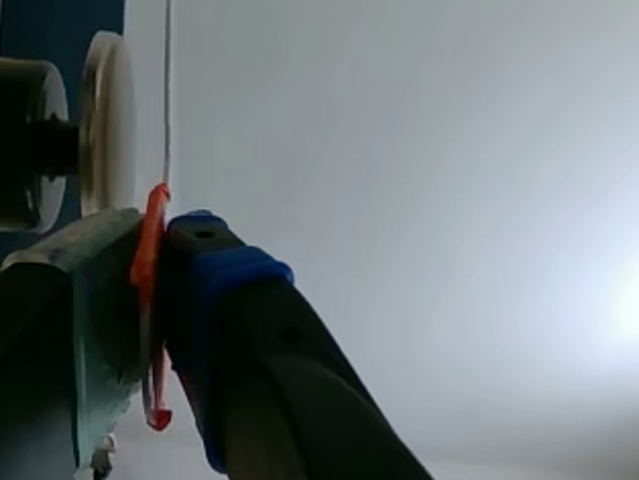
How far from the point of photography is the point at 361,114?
134.8cm

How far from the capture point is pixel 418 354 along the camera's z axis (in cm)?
203.7

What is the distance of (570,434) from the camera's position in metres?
2.431

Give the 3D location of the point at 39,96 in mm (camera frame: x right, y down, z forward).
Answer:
(-54, -28, 149)

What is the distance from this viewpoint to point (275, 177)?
57.96 inches

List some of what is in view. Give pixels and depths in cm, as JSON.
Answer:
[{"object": "metal cap", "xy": [102, 123], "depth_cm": 14.2}]

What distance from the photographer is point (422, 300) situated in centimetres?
182.2

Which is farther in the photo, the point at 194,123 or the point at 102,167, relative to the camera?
the point at 194,123

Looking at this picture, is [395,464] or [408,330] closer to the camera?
[395,464]

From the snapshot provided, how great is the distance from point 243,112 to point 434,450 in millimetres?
1571

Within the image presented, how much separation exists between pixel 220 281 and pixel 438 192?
4.702 ft

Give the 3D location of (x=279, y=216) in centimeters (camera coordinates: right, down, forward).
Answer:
(-8.1, -4.6, 156.7)

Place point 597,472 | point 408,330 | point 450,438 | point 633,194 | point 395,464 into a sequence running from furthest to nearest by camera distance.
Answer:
point 597,472 → point 450,438 → point 408,330 → point 633,194 → point 395,464

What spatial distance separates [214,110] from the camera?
1.329 m

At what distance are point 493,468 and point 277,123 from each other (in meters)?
1.720

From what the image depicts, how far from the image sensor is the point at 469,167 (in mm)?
1459

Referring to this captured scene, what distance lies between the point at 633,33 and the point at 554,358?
102.2 cm

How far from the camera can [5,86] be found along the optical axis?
147 mm
